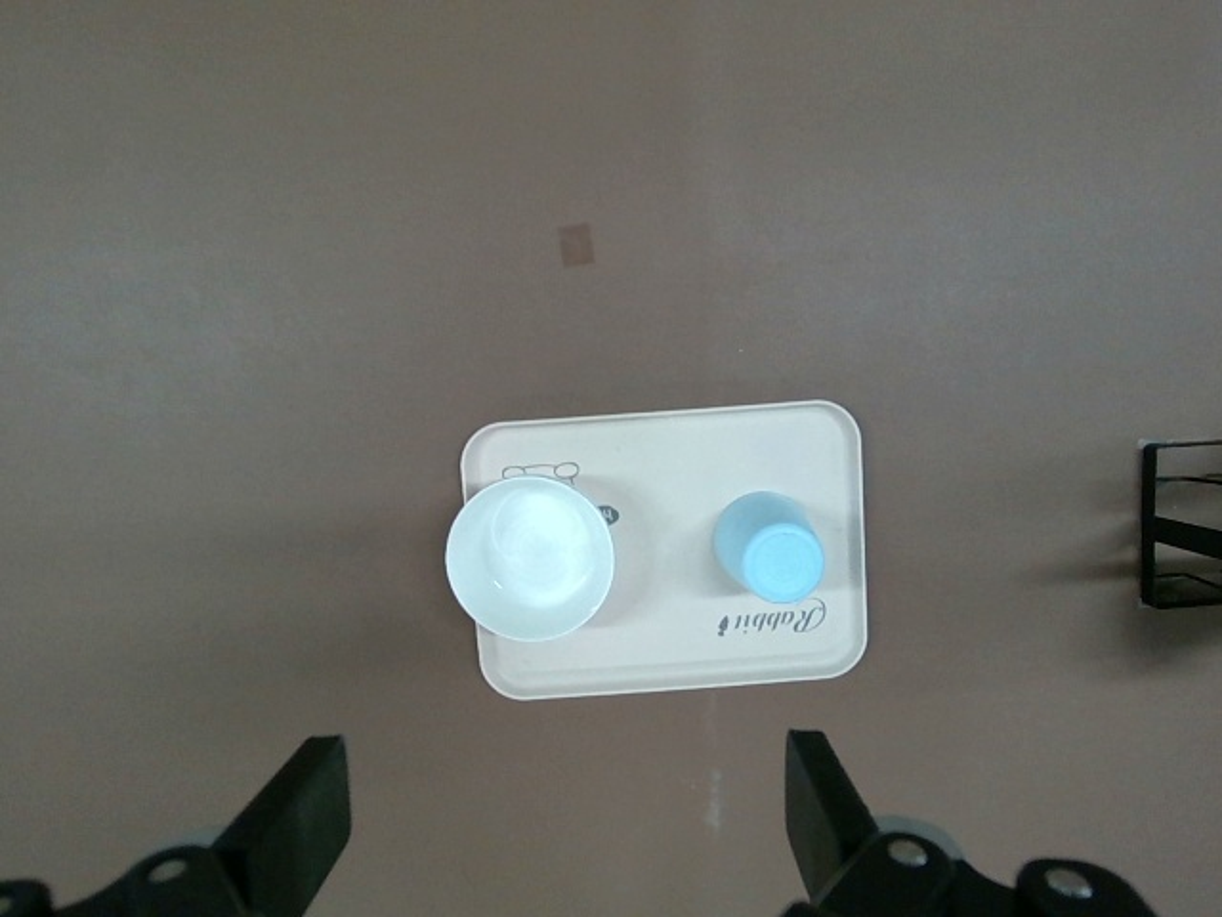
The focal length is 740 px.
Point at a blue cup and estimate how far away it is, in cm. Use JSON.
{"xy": [766, 543], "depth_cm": 47.3}
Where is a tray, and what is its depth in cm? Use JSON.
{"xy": [676, 625], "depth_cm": 58.4}
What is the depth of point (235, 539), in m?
0.58
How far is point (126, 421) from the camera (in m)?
0.57
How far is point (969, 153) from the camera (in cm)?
54.7
